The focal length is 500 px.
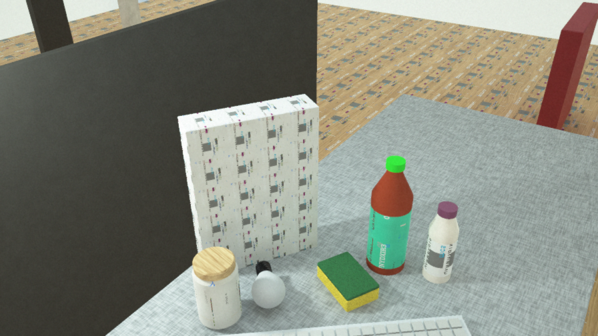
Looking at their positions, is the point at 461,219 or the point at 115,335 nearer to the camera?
the point at 115,335

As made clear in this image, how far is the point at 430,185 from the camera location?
3.597 feet

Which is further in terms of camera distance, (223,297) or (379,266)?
(379,266)

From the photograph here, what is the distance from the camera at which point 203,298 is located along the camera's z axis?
0.731 meters

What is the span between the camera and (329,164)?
1.176 metres

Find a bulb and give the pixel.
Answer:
(267,287)

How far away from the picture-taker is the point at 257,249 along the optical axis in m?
0.873

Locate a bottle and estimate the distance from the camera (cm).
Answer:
(390,219), 80.0 cm

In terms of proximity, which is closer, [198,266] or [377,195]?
[198,266]

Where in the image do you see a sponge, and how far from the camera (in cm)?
(348,281), 80.8 cm

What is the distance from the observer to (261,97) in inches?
57.47

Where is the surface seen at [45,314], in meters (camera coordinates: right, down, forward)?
(-0.524, 0.302, 1.042)

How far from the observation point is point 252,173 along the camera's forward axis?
791mm

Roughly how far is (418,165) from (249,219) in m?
0.498

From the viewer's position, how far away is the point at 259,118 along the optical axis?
748mm

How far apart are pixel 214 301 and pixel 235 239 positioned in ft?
0.448

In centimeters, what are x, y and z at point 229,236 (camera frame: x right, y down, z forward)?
(-11.5, 11.3, 83.4)

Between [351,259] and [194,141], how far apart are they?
0.333m

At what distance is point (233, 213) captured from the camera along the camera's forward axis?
81.4 cm

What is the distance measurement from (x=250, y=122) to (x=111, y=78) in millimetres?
420

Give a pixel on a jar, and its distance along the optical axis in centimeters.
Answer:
(217, 287), 71.5 centimeters
